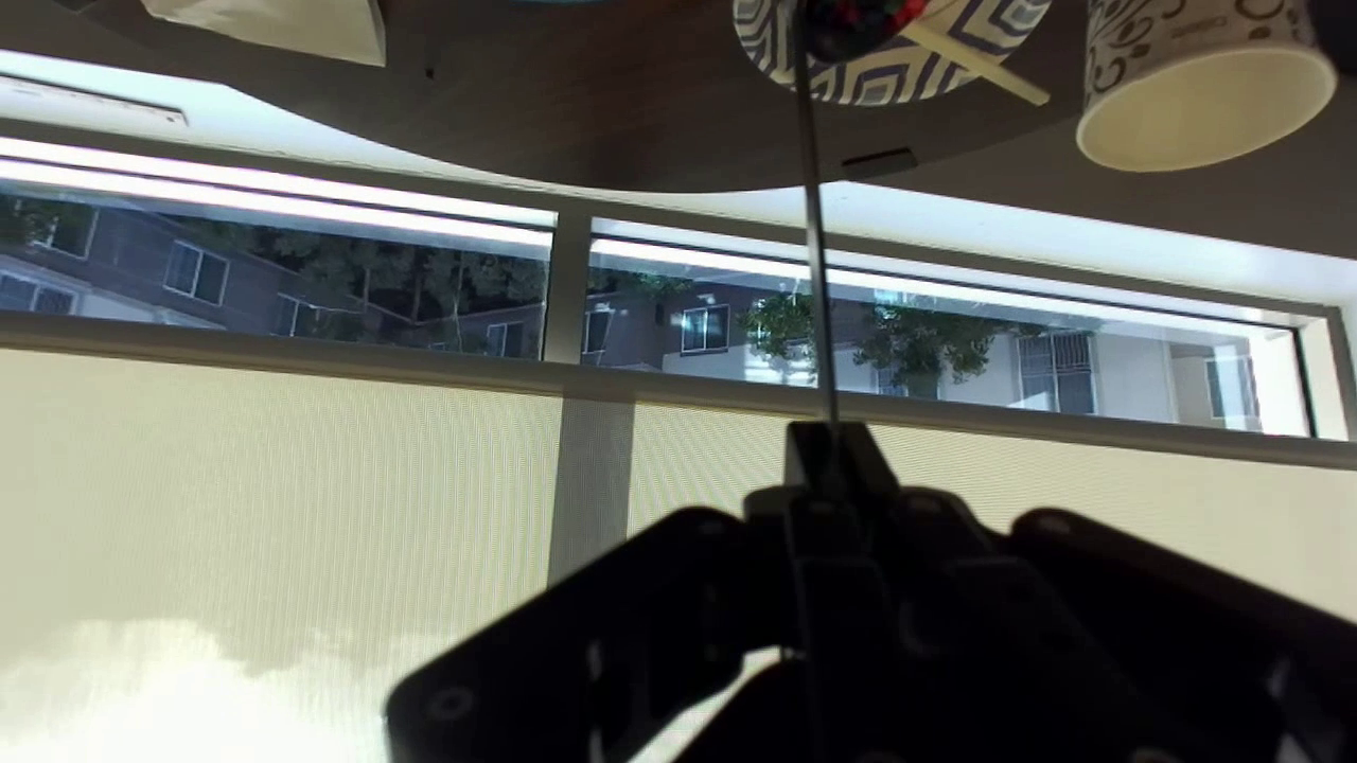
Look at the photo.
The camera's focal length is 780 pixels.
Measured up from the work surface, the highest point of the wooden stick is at 0.042 m.
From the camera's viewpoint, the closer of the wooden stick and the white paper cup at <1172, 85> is the white paper cup.
